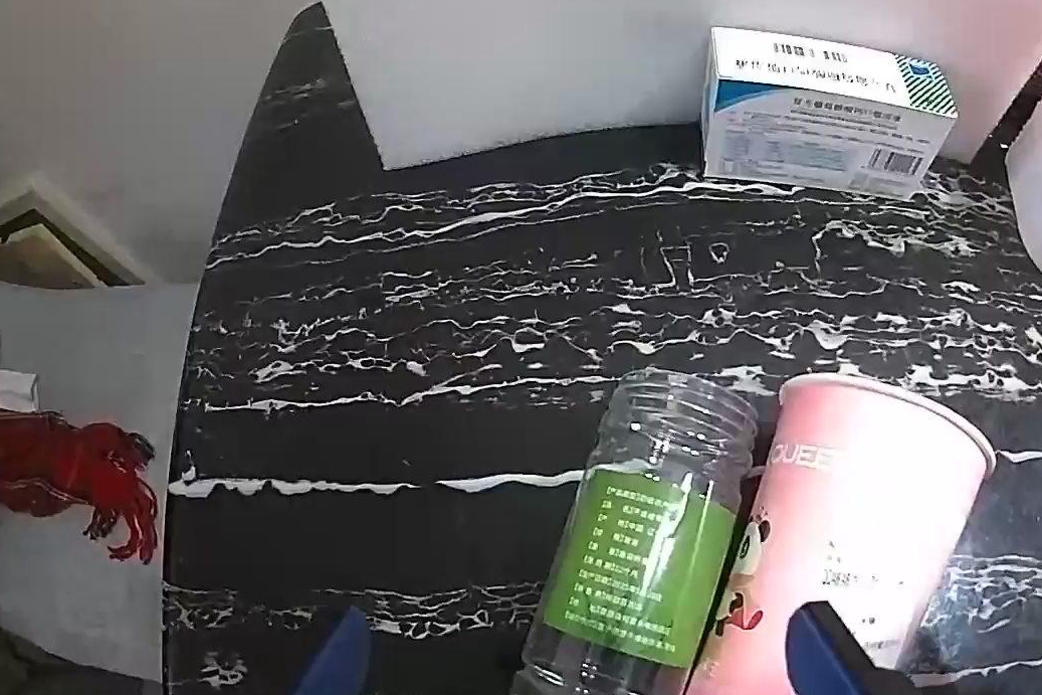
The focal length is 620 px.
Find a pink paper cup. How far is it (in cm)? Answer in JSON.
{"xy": [872, 472], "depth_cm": 18.1}
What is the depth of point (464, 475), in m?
0.27
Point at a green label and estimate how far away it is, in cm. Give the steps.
Pixel: (643, 554)
Edge pixels: (614, 648), (666, 482)
Size in pixels = sqrt((666 - 614)^2 + (648 - 482)^2) = 174 px
Physical size ≈ 5.9 cm
Depth = focal length * physical size / size in pixels = 620 * 5.9 / 174 = 21.0 cm
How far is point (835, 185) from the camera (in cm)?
29.9
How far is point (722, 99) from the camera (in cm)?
25.3
